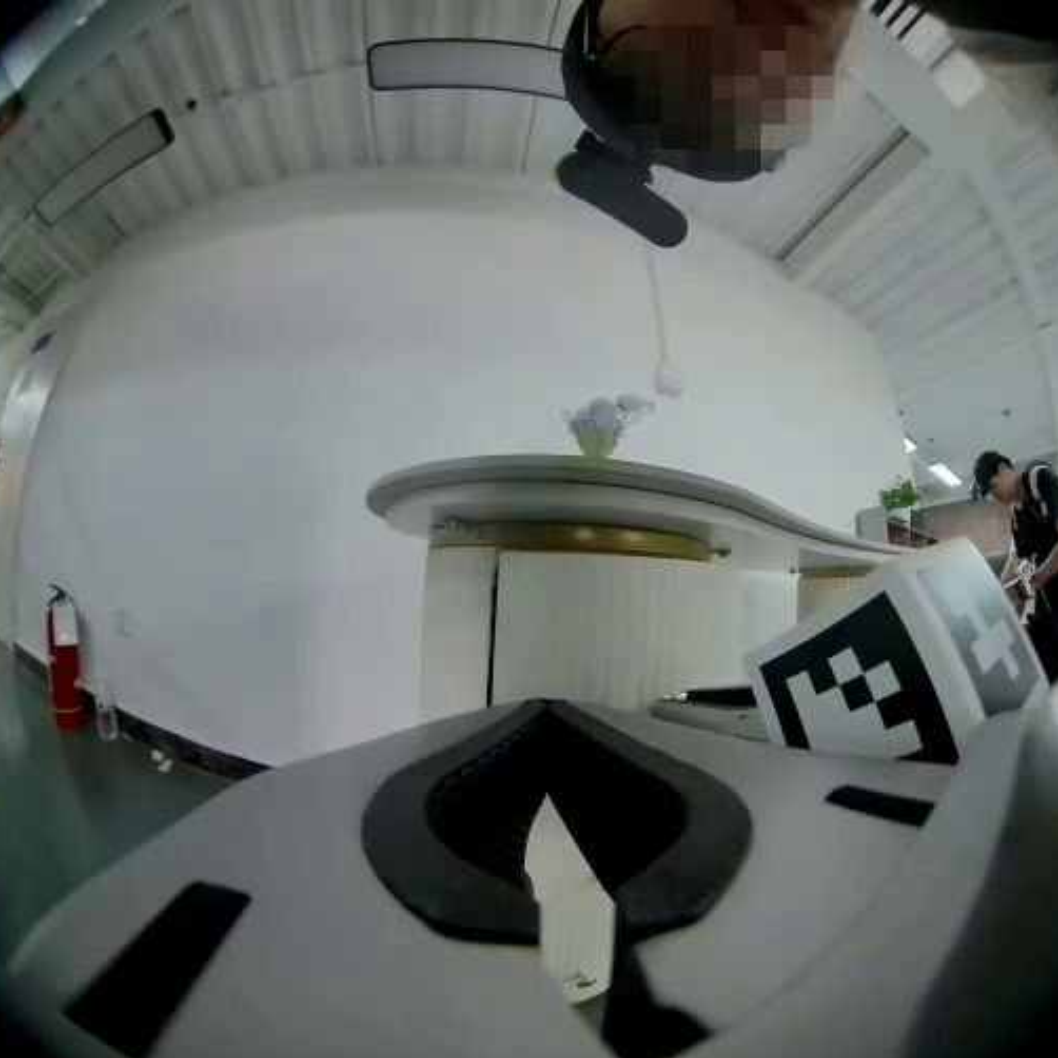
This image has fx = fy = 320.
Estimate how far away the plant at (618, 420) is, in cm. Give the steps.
True span ≈ 17.1 cm
Opposite edges: (576, 438), (652, 406)
Span in pixels = √((652 - 576)² + (438 - 406)²) = 82 px
Distance from the camera = focal length × true span / span in pixels = 320 × 17.1 / 82 = 66.7 cm
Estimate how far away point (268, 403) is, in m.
0.718
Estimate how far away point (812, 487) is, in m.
1.043
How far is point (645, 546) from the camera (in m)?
0.263
